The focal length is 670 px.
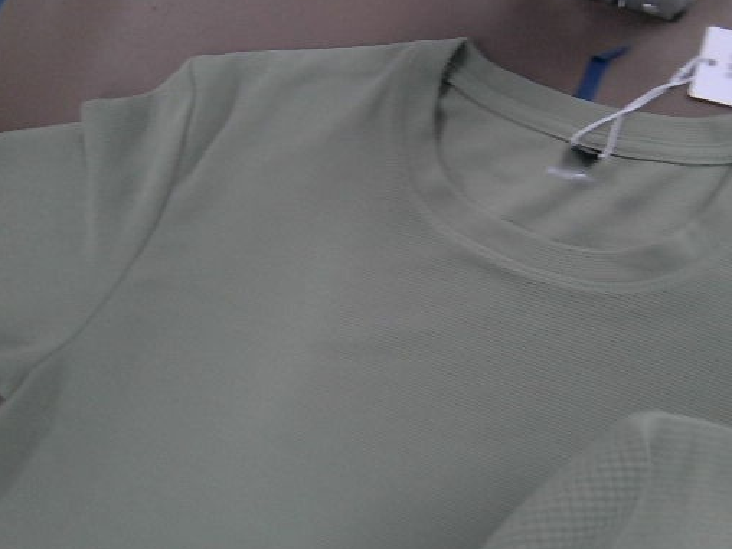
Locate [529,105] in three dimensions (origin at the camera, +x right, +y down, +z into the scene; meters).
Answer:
(0.090, -0.093, 0.367)

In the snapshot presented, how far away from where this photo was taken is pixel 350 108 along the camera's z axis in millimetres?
391

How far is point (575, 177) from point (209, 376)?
228 mm

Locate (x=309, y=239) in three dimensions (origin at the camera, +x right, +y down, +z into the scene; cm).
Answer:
(-3.2, -2.0, 38.0)

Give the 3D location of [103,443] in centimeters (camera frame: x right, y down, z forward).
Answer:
(-14.9, 9.6, 38.1)

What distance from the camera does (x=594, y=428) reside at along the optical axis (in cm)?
32.2

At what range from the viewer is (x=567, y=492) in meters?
0.225

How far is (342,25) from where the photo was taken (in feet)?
1.329

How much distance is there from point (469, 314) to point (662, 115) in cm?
14.7

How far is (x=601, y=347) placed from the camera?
33.2 centimetres

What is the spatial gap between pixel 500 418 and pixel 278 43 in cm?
25.8

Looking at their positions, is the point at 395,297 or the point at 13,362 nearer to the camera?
the point at 395,297

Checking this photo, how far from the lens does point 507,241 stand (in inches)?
13.93

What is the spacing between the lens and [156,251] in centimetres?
40.1

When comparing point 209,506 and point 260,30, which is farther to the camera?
point 260,30

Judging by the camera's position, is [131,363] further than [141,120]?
No

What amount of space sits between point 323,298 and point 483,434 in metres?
0.113

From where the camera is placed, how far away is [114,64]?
0.437 meters

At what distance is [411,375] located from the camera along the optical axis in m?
0.348

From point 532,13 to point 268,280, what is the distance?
0.213m

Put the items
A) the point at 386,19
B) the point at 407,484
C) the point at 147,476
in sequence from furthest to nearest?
the point at 386,19 → the point at 147,476 → the point at 407,484

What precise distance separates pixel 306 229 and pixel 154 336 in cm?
10.7

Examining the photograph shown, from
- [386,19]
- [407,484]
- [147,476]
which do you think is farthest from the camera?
[386,19]
